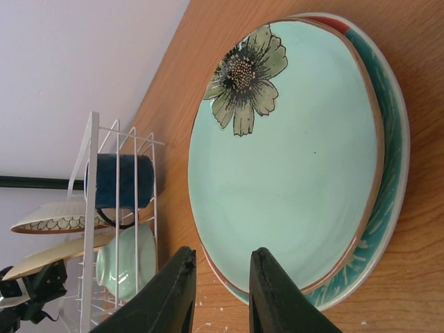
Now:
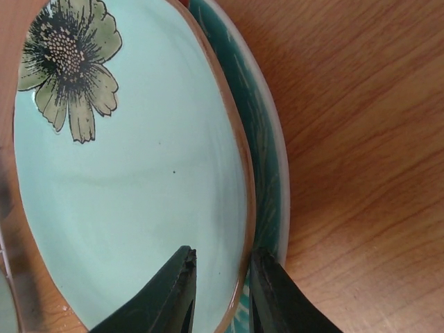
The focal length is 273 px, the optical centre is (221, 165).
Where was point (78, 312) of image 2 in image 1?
[212, 260]
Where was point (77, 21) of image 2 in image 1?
[256, 51]
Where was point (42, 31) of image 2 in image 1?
[231, 59]
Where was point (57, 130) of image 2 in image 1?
[222, 127]
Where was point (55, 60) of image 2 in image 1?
[233, 78]
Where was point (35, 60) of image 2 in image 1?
[220, 79]
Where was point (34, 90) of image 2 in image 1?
[213, 99]
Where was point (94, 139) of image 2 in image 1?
[251, 132]
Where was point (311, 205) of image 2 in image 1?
[428, 187]
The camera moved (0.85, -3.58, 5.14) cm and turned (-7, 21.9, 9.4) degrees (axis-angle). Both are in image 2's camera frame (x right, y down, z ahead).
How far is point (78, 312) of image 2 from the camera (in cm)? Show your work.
Same point in image 1: (212, 260)
Lens distortion: small
Without the rotation = (212, 260) rotated by (7, -21.9, -9.4) degrees = (118, 239)
Parallax in y = 239 − 312 = -73 px
Pixels from centre = 239 − 165 = 74 px
Depth = (focal length × move down − pixels from centre × move ahead) ÷ parallax = (273 × (-3.58) − 74 × 5.14) ÷ (-73) = (-977.34 − 380.36) ÷ (-73) = -1357.7 ÷ (-73) = 18.6 cm
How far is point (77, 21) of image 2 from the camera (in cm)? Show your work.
Same point in image 1: (256, 51)
Lens distortion: small
Without the rotation = (256, 51) rotated by (7, -21.9, -9.4) degrees = (125, 8)
Parallax in x = 125 − 77 = 48 px
Pixels from centre = 125 − 221 = -96 px
Depth = (focal length × move right − pixels from centre × move ahead) ÷ parallax = (273 × 0.85 − (-96) × 5.14) ÷ 48 = (232.05 − (-493.44)) ÷ 48 = 725.49 ÷ 48 = 15.1 cm
